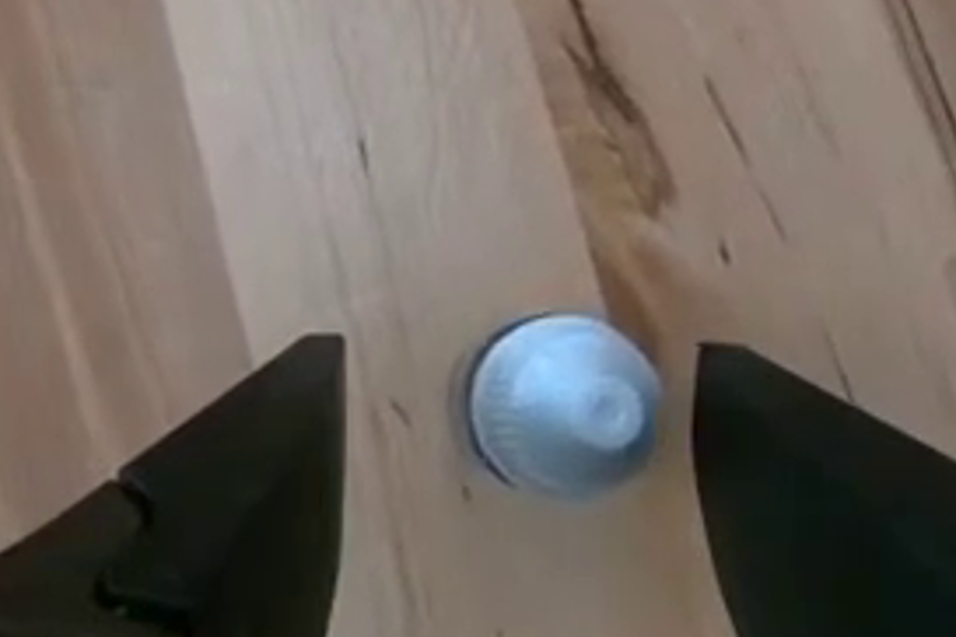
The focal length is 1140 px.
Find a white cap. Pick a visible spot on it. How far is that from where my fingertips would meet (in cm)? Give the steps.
Where the fingertips would meet: at (544, 400), depth ≈ 11.0 cm
White cap: at (558, 397), depth ≈ 10.0 cm
Forward = object depth - fingertip depth = 10.0 - 11.0 = -1.0 cm
Right of the fingertips ≈ 0.0 cm
Down from the fingertips ≈ -0.2 cm
Distance = sqrt(forward^2 + right^2 + down^2) = sqrt((-1.0)^2 + 0.0^2 + (-0.2)^2) = 1.0 cm
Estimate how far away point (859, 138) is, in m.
0.148
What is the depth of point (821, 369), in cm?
14.3
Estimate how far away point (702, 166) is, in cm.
14.6
